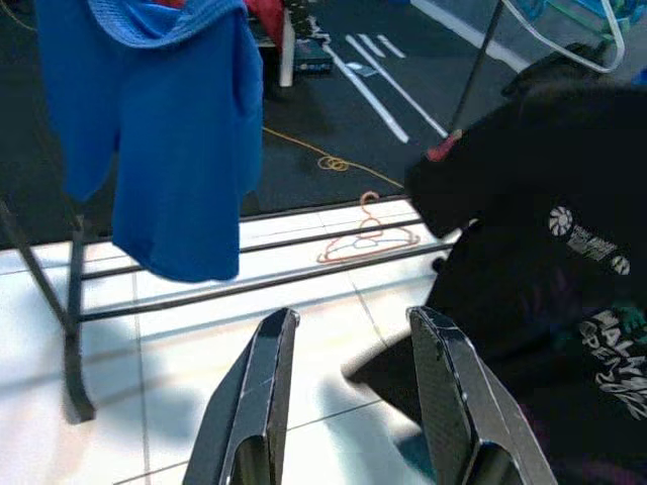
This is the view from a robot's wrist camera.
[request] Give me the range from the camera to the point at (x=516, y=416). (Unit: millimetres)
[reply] It's 75mm away.
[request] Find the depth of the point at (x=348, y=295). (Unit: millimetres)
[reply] About 1070mm.
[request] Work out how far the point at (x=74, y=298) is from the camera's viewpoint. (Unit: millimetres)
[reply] About 795mm.
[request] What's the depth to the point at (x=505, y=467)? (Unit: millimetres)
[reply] It's roughly 67mm from the lens.
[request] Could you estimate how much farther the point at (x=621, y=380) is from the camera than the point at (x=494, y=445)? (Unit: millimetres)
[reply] The point at (x=621, y=380) is farther by 321mm.
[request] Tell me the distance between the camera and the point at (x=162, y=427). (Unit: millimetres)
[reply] The depth is 769mm.
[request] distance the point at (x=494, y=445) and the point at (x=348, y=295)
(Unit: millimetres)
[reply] That's roughly 1008mm.
